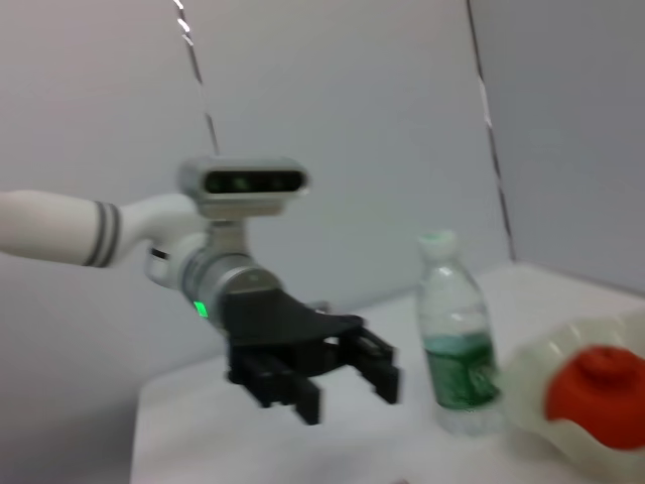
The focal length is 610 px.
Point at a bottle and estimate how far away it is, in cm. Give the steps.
Pixel: (450, 305)
Edges: (439, 232), (473, 435)
Size in the image = sqrt((473 - 439)**2 + (435 - 232)**2) = 206 px
Physical size ~ 17.6 cm
Depth = focal length * physical size / size in the image = 610 * 17.6 / 206 = 52.1 cm
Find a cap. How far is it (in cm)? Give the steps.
Pixel: (437, 244)
Edges: (419, 244), (458, 244)
Size in the image = 458 - 419 = 39 px
Physical size ~ 3.1 cm
Depth = focal length * physical size / size in the image = 610 * 3.1 / 39 = 48.5 cm
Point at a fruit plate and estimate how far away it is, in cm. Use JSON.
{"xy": [522, 380], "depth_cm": 51.1}
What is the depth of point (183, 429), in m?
0.678
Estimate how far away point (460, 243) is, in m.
0.957
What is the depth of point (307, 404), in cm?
36.0
